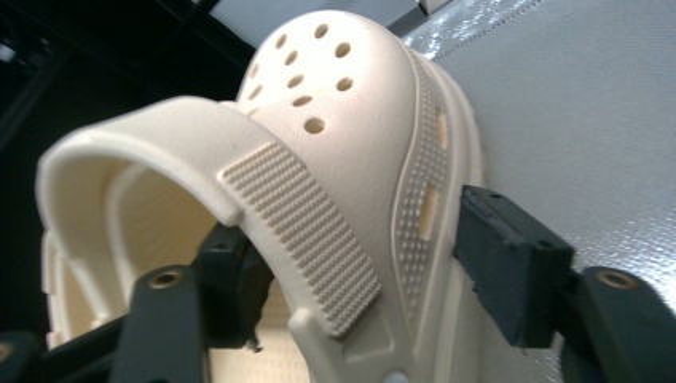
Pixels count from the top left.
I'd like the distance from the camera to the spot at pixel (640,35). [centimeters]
13.2 centimeters
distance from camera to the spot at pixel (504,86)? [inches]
6.4 inches
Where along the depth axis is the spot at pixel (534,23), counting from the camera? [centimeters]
16.5 centimeters
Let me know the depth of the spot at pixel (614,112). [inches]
5.0 inches
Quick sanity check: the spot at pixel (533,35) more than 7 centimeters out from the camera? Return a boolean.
True
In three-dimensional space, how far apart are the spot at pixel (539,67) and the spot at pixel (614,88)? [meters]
0.032 meters
